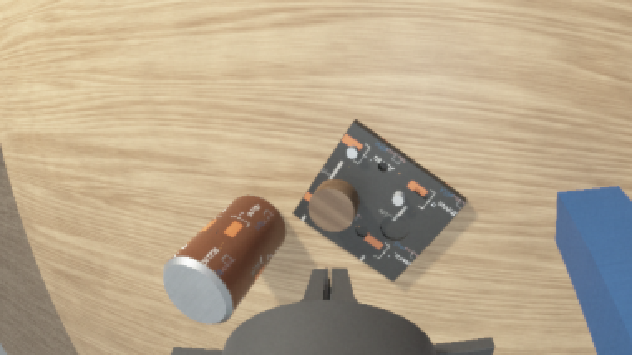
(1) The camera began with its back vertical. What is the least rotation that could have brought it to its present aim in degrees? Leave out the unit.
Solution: 61
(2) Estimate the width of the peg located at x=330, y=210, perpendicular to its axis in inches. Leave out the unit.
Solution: 1.6
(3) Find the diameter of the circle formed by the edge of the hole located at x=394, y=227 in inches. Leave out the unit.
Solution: 1.0
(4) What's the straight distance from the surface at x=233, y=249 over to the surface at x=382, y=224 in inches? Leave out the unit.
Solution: 5.2
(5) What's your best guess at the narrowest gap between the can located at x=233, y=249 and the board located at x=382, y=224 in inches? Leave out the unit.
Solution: 0.6
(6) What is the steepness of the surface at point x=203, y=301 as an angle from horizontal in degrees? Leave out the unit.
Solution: 0
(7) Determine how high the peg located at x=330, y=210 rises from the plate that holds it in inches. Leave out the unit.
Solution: 0.8
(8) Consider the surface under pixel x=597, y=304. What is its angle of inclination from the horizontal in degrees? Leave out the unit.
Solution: 90
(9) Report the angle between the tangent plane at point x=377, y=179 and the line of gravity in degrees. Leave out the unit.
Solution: 89
